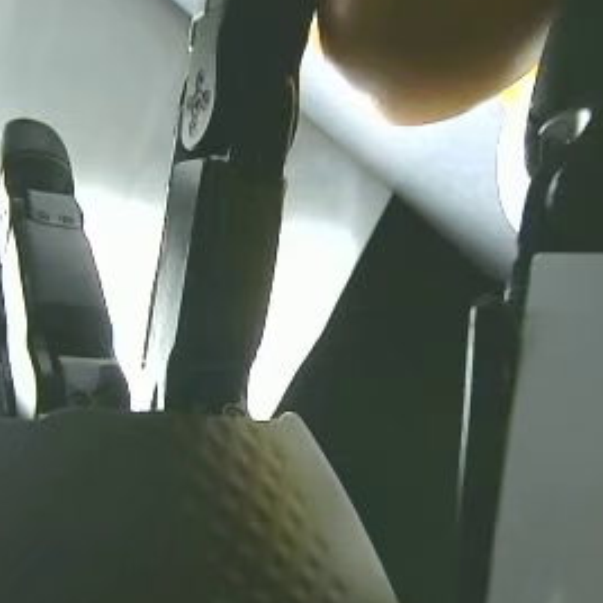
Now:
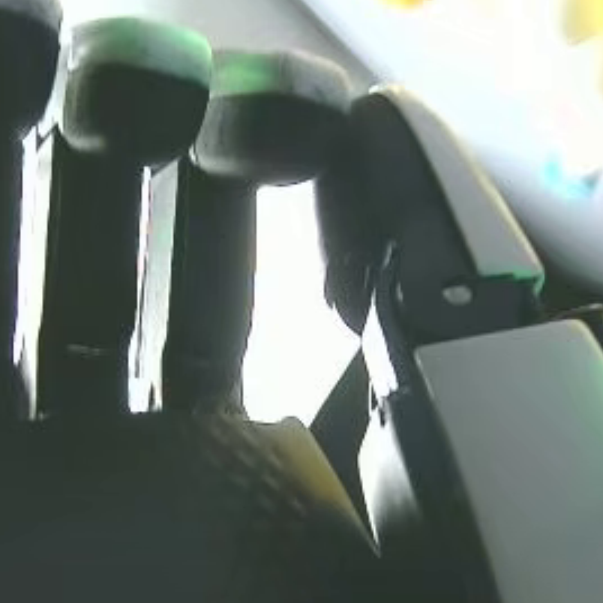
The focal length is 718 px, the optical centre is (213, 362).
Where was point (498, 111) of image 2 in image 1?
[472, 168]
